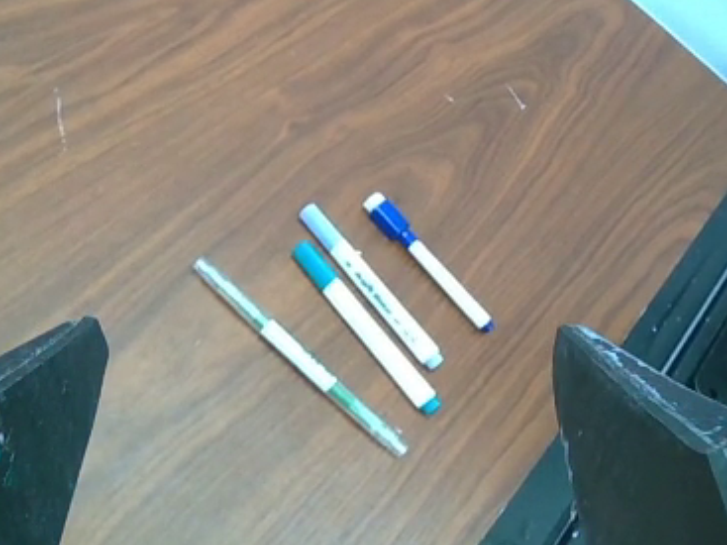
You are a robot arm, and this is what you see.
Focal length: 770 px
Q: For this image, determine the depth of the purple-capped pen seen at (371, 286). Tell me briefly.
A: Estimated at 46.1 centimetres.
Q: How much distance separates the camera from the spot at (545, 211)? Tell me briefly.
A: Around 55.2 centimetres.
Q: Pick the nearer of the blue-capped pen seen at (430, 266) and the spot at (220, 347). Tell me briefly.
A: The spot at (220, 347) is nearer the lens.
Q: Give me the depth of the teal-capped pen seen at (367, 327). Tell me briefly.
A: Around 44.8 centimetres.
Q: What distance separates the thin green-marked pen seen at (300, 353) from the camera? Tell me briefly.
A: Depth: 42.5 centimetres.
Q: I need to know: is the spot at (292, 131) nearer the camera than the spot at (201, 512) is? Reply YES or NO.
A: NO
Q: Is the camera closer to the spot at (361, 312) than to the spot at (700, 177)? Reply YES or NO.
A: YES
